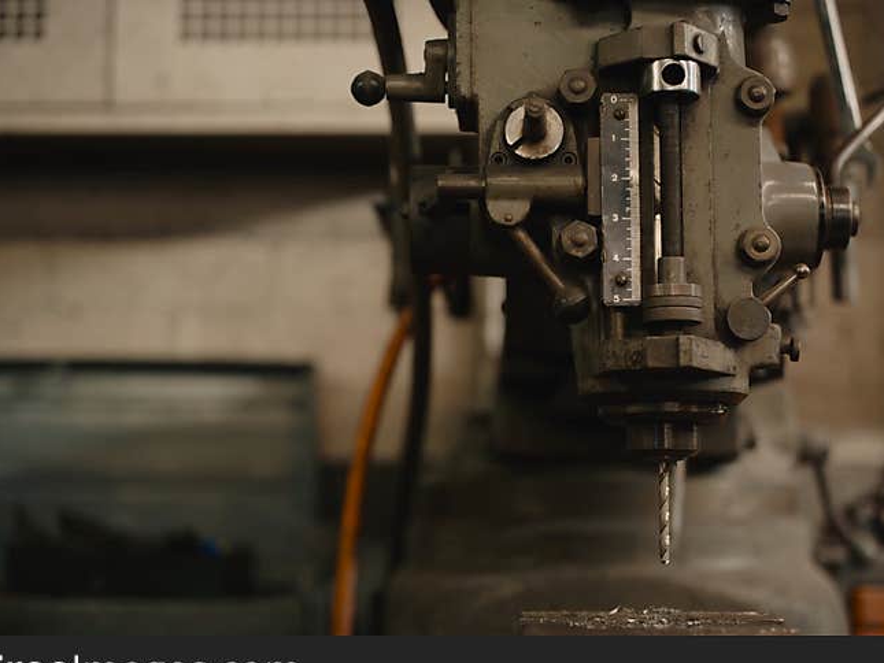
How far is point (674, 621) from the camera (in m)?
0.750
